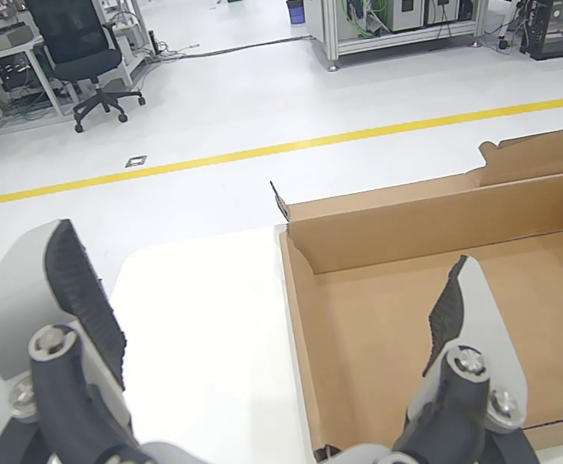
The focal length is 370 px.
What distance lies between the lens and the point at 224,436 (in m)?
0.299

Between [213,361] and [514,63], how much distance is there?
122.47 inches

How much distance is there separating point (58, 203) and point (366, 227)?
2218mm

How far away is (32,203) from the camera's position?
214.5cm

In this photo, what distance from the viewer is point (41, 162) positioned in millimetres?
2548

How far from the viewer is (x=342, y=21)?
2.838 meters

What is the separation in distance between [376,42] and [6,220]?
9.374 feet

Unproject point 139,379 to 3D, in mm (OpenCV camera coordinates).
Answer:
(-137, 143, 344)

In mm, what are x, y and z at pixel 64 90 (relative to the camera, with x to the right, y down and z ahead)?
(-2044, -1337, 3314)

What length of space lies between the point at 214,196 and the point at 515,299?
167.0 cm

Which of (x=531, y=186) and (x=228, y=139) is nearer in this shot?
(x=531, y=186)

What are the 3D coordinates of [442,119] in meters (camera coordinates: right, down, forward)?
(0.932, -0.650, 2.155)

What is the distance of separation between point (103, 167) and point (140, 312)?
2.237 meters

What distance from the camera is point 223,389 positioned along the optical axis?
331 millimetres

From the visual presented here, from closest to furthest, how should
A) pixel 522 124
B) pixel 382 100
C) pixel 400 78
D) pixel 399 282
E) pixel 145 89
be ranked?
pixel 399 282 → pixel 522 124 → pixel 382 100 → pixel 400 78 → pixel 145 89

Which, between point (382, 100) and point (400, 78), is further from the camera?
point (400, 78)

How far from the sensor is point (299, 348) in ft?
0.877

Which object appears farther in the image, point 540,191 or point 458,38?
point 458,38

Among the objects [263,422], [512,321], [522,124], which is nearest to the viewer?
[263,422]

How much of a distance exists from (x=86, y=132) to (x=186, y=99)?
83.7cm

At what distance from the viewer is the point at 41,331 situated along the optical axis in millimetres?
80

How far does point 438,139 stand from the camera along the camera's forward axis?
1997 mm

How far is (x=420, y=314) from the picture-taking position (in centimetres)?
35.2
